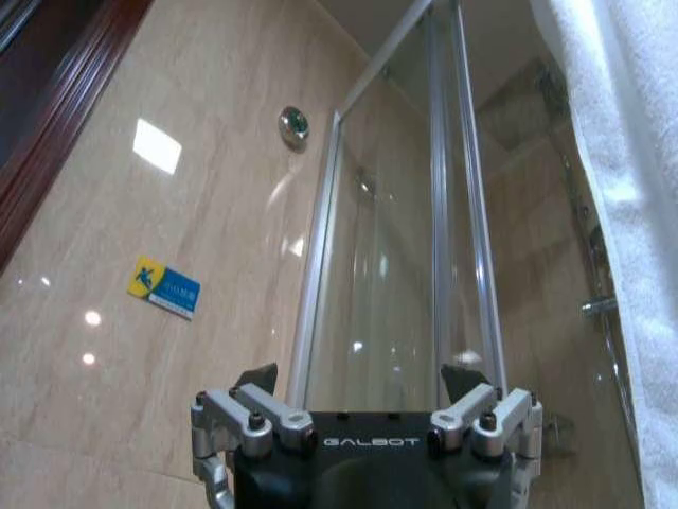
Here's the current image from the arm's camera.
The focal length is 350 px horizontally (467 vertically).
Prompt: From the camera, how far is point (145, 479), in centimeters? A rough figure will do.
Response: 55

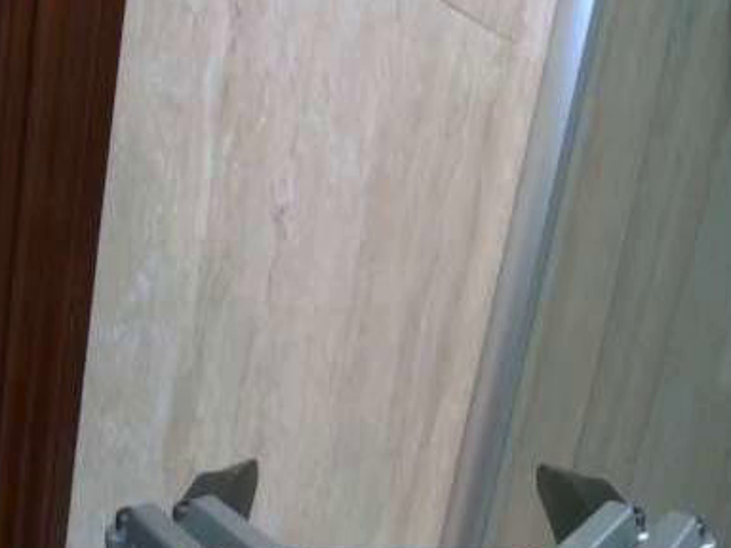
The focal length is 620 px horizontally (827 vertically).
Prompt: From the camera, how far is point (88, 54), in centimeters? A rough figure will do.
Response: 33

